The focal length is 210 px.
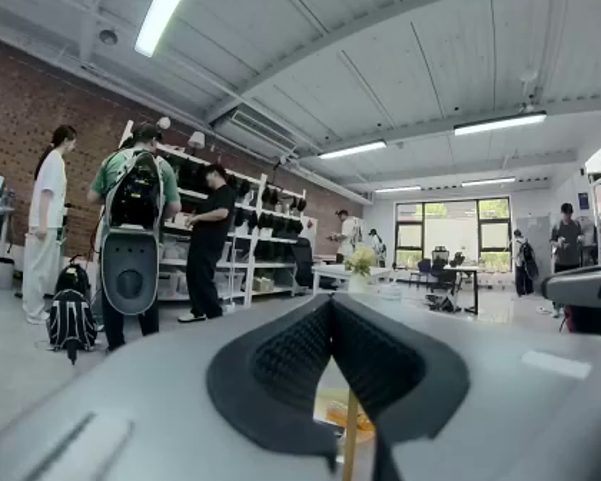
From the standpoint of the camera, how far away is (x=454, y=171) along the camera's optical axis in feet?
12.501

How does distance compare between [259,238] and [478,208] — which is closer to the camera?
[259,238]

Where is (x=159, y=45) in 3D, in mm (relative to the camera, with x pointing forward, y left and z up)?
(1610, 1723, 2067)

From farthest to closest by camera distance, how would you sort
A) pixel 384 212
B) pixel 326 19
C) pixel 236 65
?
1. pixel 384 212
2. pixel 236 65
3. pixel 326 19

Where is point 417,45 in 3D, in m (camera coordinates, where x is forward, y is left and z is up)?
(1.301, -1.080, 1.803)

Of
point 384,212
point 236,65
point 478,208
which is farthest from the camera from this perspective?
point 384,212

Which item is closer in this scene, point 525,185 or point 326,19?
point 326,19

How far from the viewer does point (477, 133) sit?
97.98 inches

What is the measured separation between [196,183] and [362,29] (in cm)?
247.4

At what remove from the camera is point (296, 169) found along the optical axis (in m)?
4.406

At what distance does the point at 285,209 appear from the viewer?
12.467 feet

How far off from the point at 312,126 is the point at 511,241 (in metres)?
5.346

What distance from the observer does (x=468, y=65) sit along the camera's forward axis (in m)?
1.328

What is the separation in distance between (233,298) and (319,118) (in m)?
3.085

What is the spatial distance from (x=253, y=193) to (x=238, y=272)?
1210mm

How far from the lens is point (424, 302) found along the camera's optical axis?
12.587 ft

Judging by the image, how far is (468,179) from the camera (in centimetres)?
393.4

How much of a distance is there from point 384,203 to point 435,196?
4.579 feet

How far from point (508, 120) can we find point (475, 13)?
4.527 ft

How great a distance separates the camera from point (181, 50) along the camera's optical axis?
1.720 metres

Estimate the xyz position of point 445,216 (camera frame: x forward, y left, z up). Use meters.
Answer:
(4.612, -3.572, 0.446)

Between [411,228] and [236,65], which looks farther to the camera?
[411,228]

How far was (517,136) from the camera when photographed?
2.239m
